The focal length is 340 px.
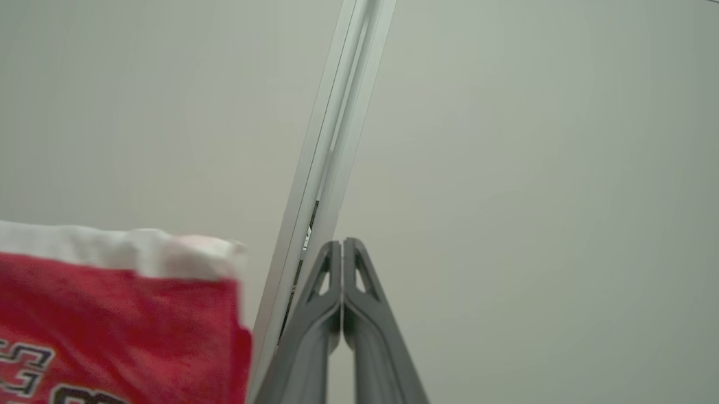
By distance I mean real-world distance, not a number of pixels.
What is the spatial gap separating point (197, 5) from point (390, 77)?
29.3cm

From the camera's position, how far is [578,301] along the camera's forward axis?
426 mm

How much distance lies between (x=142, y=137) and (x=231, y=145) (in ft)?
0.413

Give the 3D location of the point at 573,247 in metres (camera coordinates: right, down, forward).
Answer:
(0.261, 0.056, 0.431)

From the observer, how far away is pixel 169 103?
446mm

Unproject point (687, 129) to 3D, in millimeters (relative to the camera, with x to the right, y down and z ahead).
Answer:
(412, -91, 433)

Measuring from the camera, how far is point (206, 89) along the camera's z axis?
0.448 metres

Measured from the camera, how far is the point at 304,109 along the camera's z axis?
0.456 metres

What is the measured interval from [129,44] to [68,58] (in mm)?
93

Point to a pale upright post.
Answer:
(339, 117)

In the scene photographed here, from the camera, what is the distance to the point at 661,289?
424mm

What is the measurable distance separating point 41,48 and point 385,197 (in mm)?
541

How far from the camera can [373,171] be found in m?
0.449

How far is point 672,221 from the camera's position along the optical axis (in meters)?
0.428

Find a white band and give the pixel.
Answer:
(71, 240)

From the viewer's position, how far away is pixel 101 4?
0.447 metres
